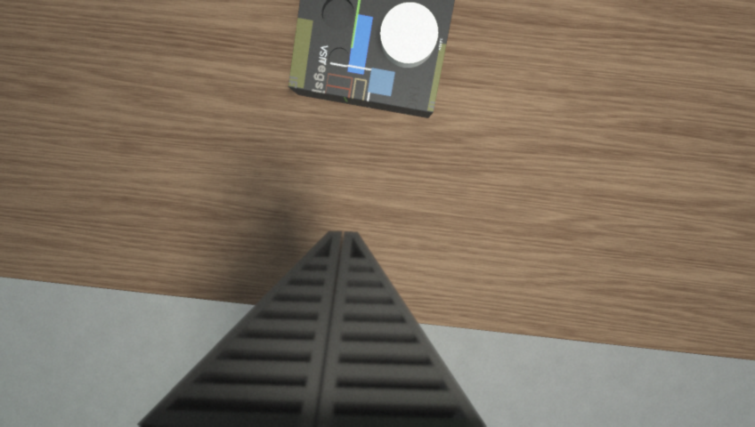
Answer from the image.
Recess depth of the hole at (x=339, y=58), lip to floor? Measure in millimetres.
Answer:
~3 mm
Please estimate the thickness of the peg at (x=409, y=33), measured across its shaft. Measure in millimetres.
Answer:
~54 mm
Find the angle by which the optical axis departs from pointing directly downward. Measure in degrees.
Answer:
~8°
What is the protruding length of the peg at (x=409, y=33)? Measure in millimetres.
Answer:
~16 mm
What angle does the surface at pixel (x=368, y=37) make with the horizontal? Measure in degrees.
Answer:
~0°
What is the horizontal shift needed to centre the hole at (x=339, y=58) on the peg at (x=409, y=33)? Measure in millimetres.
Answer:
~72 mm
